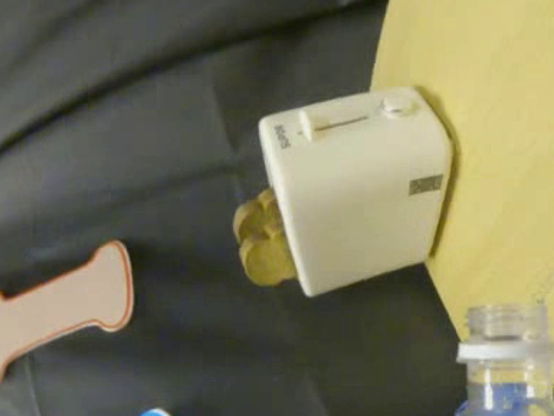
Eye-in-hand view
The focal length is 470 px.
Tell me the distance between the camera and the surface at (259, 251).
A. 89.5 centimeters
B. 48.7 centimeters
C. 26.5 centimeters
B. 48.7 centimeters
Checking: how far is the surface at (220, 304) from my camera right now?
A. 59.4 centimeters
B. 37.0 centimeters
A. 59.4 centimeters
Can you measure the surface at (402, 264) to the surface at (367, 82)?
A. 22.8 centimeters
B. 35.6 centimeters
B. 35.6 centimeters
